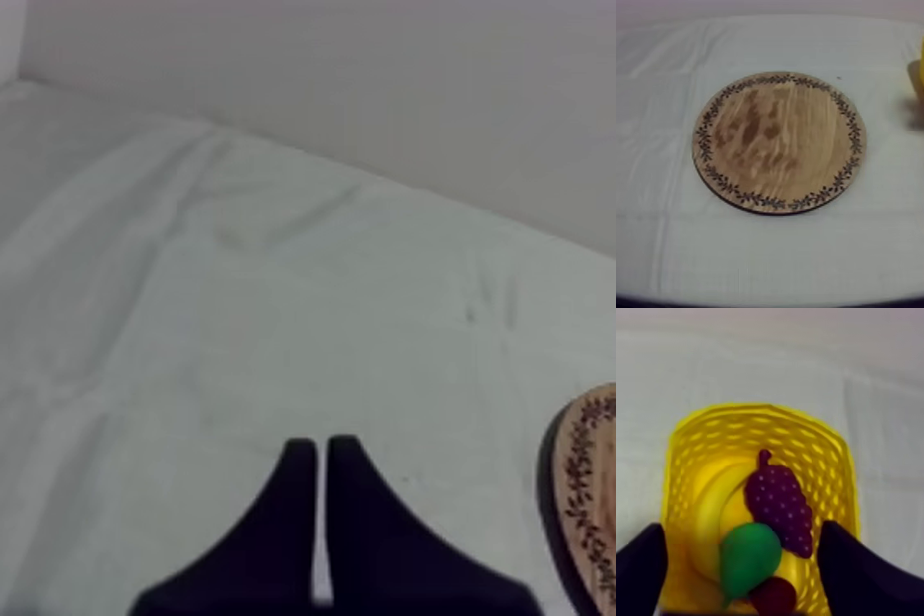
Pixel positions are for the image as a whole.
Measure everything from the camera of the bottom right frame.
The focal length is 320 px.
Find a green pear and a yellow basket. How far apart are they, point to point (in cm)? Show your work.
Green pear: pixel (750, 555), depth ≈ 29.6 cm
Yellow basket: pixel (716, 419), depth ≈ 30.1 cm
Gap in the image plane ≈ 13.4 cm
Depth gap = 30.1 - 29.6 = 0.5 cm
Distance = √(gap in the image plane² + depth gap²) = √(13.4² + 0.5²) = 13.4 cm
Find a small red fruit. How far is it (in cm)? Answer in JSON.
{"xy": [772, 594], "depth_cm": 29.8}
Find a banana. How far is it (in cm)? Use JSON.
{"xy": [708, 513], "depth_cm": 34.8}
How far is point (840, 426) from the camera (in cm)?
46.3
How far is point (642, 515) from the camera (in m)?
0.346
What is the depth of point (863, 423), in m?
0.475
